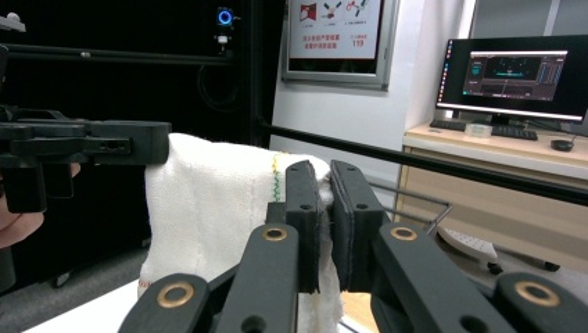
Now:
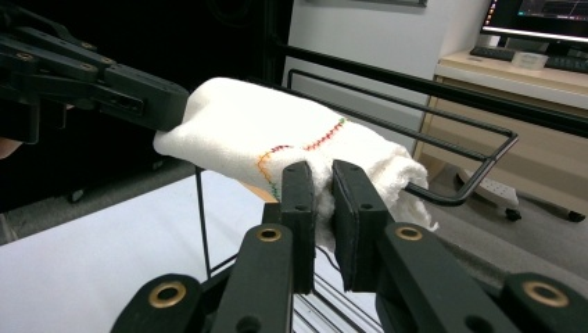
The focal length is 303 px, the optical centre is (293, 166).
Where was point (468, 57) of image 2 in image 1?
[428, 129]
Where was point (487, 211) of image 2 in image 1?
[471, 267]
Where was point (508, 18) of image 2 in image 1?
[456, 96]
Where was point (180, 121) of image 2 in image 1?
moved
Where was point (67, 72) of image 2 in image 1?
moved
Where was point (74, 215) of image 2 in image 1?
[57, 301]
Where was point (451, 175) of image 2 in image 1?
[432, 234]
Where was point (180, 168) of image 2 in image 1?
hidden
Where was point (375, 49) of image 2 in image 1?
[349, 125]
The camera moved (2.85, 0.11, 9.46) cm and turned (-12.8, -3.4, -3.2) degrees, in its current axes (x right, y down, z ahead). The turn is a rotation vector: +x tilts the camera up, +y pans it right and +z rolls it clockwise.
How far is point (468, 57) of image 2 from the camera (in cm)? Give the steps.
Same point in image 1: (428, 129)
Lens distortion: small
With the camera's turn undone = (428, 129) rotated by (12.8, 3.4, 3.2) degrees = (462, 64)
Disparity in y = 64 - 57 = 7 px, too small to triangulate
Depth by eye ~ 121.4 cm
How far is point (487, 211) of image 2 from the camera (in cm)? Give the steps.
Same point in image 1: (471, 267)
Lens distortion: small
With the camera's turn undone = (471, 267) rotated by (12.8, 3.4, 3.2) degrees = (482, 208)
Disparity in x = 482 - 487 = -5 px, too small to triangulate
Depth by eye ~ 156.5 cm
